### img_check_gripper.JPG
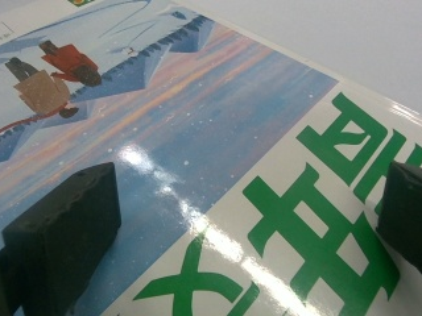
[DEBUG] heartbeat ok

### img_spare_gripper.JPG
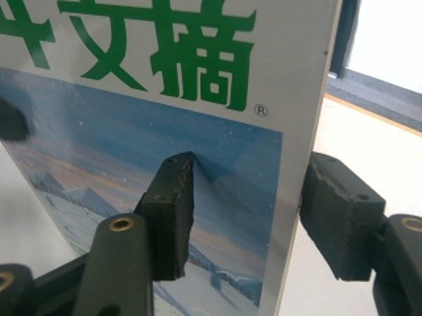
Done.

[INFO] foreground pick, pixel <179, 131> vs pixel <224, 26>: Pixel <224, 26>.
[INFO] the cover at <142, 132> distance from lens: 4 inches.
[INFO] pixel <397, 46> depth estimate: 58 inches.
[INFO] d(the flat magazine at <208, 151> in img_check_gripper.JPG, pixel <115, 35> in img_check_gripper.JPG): 4 inches.
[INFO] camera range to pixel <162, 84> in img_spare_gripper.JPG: 3 inches.
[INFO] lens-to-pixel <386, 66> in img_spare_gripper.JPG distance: 62 inches.
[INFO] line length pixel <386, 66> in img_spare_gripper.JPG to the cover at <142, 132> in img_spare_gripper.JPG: 73 inches.
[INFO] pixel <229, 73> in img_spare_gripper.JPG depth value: 3 inches.
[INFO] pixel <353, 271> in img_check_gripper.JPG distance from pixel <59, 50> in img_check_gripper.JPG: 7 inches.
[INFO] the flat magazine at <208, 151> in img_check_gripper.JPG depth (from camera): 5 inches.
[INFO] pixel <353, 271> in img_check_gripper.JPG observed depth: 3 inches.
